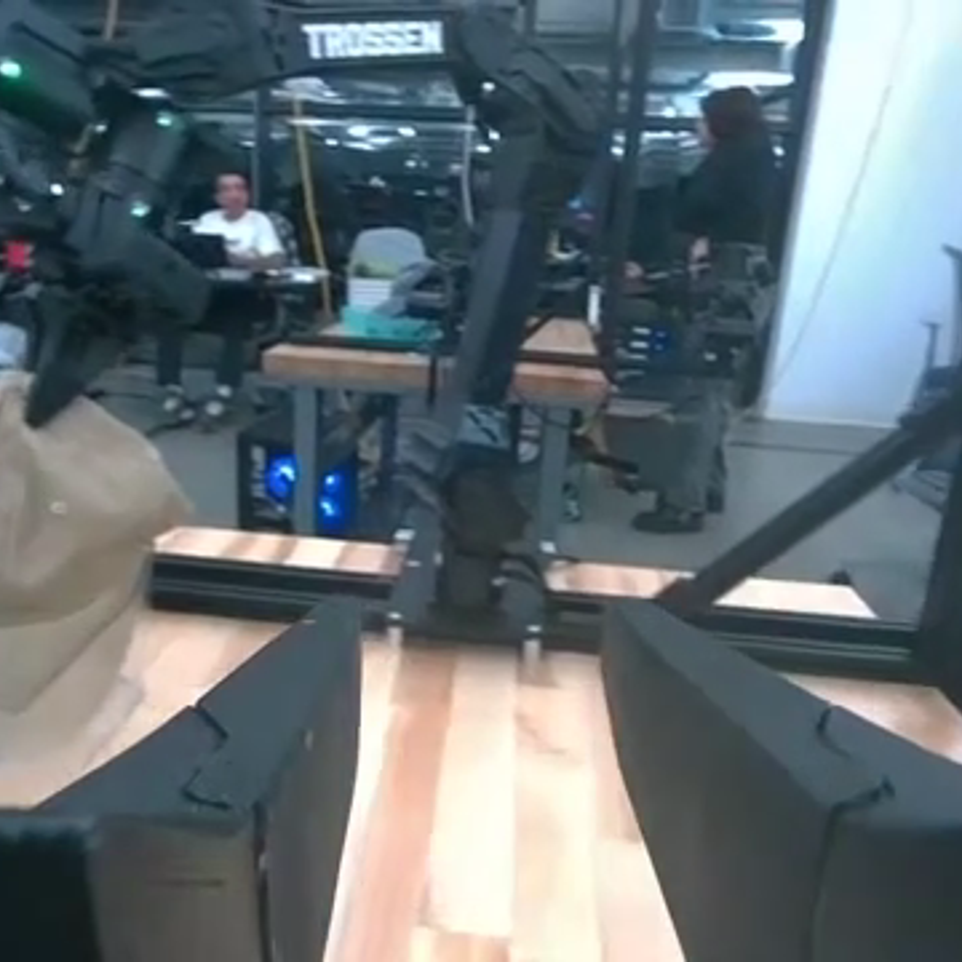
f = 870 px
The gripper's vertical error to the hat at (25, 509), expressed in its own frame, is 0.114 m down.
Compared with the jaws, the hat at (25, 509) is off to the left.
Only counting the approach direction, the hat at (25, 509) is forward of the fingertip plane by 0.338 m.
